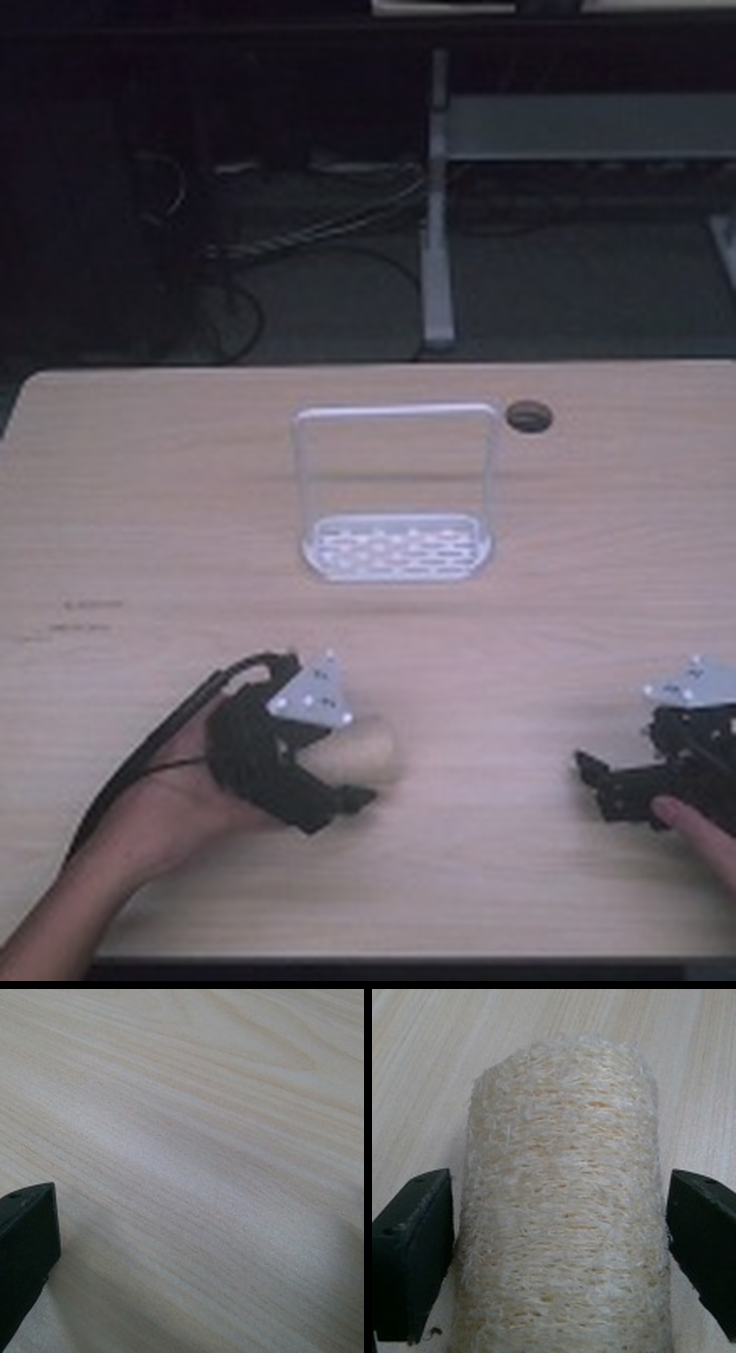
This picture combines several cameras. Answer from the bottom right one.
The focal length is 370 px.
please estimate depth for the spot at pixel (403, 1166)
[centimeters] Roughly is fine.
12 centimeters
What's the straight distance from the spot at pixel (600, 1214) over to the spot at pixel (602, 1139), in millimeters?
15 millimeters
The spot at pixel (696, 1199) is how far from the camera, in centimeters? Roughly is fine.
8 centimeters
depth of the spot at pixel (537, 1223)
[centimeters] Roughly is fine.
7 centimeters
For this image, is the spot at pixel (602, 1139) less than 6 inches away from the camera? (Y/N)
Y
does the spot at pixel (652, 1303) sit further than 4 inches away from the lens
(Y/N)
N
